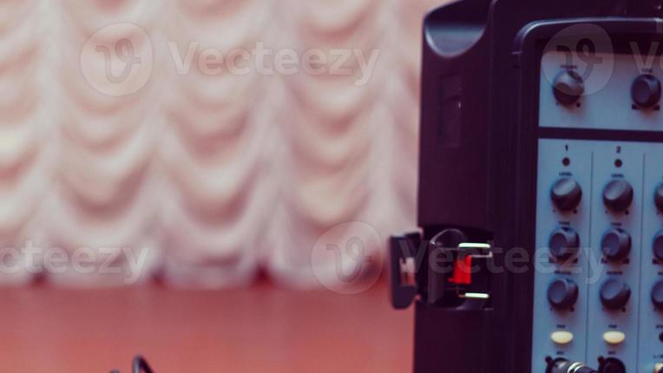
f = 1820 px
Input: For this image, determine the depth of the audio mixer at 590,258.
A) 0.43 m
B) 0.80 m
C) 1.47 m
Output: C
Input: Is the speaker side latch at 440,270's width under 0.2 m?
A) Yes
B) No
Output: A
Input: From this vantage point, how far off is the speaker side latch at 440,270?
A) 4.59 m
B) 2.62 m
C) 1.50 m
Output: C
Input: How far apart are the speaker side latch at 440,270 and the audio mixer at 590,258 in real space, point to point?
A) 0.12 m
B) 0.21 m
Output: A
